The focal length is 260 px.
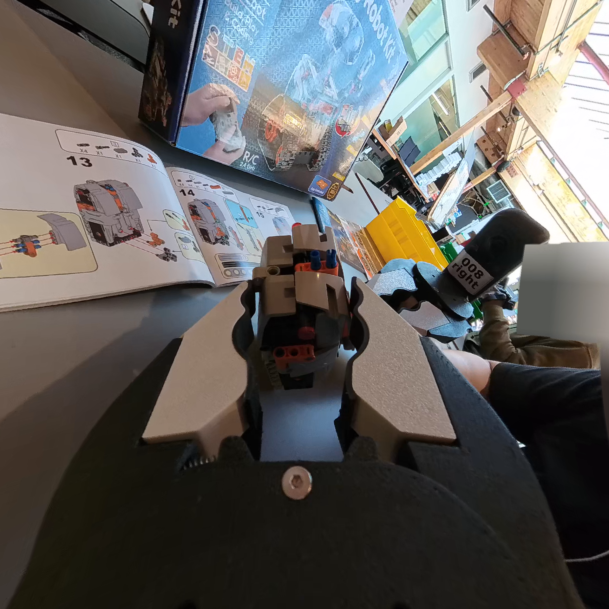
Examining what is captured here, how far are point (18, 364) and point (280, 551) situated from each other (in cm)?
14.3

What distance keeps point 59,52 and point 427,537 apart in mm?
368

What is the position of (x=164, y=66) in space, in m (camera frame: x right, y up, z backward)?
(-0.111, 0.189, -0.202)

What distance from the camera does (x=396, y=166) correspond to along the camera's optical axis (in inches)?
167.98

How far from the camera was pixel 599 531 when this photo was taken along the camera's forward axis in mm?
248

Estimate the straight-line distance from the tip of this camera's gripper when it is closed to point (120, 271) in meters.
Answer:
0.111

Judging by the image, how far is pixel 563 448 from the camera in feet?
1.035

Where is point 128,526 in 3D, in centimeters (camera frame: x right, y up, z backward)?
(-3.1, -3.9, -4.5)

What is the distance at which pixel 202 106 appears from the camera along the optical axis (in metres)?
0.219

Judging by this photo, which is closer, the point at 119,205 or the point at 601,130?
the point at 119,205

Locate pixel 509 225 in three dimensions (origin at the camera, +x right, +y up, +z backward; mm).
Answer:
(172, 66, -214)

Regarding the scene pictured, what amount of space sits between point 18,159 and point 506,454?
0.256 metres

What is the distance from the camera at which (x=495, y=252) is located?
23.0 cm

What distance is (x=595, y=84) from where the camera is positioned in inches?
180.44

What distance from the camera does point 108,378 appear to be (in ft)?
0.439

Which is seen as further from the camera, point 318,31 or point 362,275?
point 362,275

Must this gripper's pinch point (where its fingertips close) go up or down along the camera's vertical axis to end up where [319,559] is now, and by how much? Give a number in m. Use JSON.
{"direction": "down", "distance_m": 0.055}

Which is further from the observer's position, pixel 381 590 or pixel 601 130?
pixel 601 130

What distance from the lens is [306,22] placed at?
235mm

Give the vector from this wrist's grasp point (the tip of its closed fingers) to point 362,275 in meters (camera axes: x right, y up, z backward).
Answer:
(0.111, 0.041, -0.333)

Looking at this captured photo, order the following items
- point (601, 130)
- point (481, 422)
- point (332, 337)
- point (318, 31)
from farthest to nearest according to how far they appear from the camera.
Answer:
point (601, 130) → point (318, 31) → point (332, 337) → point (481, 422)

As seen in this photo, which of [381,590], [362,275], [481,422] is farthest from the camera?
[362,275]

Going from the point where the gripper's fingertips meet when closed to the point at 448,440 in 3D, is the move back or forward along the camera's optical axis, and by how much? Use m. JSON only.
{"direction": "back", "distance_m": 0.092}

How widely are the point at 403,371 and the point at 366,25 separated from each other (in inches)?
15.44

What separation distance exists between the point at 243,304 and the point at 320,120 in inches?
12.56

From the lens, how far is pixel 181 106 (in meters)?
0.208

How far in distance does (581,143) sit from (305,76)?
23.582ft
